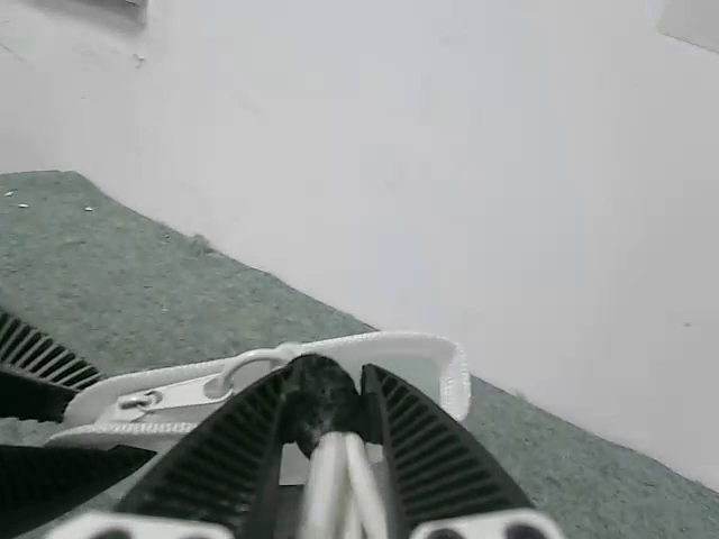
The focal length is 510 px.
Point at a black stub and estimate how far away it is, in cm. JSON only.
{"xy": [326, 403], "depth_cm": 11.4}
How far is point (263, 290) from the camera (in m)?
0.594
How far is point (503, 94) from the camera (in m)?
0.432
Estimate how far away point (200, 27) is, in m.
0.522
